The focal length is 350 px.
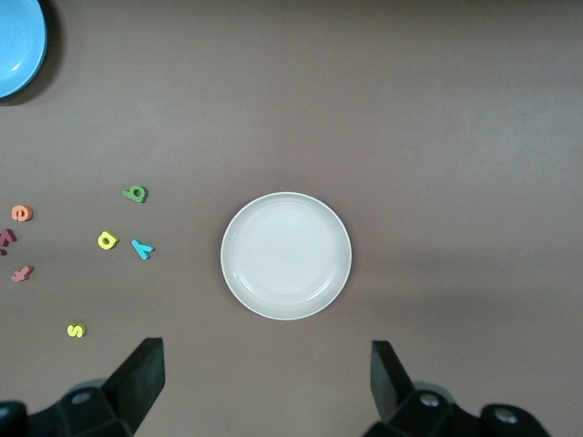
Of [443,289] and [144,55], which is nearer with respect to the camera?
[144,55]

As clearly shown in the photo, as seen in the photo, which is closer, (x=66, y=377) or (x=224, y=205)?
(x=224, y=205)

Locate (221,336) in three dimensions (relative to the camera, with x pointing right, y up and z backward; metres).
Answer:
(-0.118, -0.191, -0.577)

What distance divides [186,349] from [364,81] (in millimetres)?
511

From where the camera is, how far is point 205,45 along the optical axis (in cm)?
52.1

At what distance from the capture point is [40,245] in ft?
1.83

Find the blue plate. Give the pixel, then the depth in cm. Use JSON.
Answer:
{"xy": [15, 46], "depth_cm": 51.6}

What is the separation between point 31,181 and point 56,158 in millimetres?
55

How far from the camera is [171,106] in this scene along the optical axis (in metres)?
0.53

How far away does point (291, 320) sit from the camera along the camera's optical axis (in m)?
0.57

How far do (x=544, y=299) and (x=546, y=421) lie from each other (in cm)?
21.1

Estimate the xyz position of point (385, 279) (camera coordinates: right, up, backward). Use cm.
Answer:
(14.7, -9.5, -56.3)

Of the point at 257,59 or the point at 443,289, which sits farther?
the point at 443,289

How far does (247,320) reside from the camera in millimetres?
573

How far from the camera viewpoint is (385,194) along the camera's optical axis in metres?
0.55

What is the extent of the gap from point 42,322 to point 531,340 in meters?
0.81

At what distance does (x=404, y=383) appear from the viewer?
0.11 m

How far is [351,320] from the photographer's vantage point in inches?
22.51
